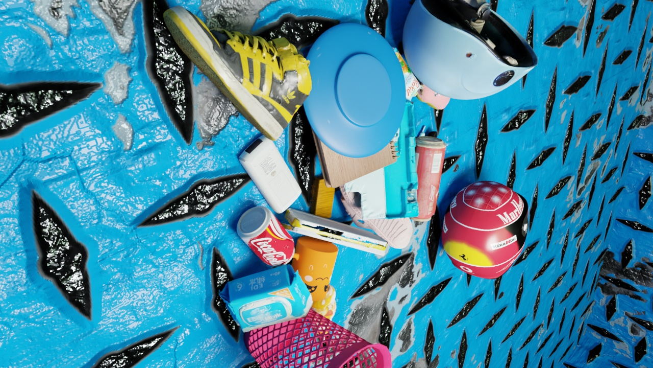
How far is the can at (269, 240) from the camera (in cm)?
77.9
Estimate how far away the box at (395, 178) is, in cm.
88.3
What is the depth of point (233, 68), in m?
0.59
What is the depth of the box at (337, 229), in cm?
85.6
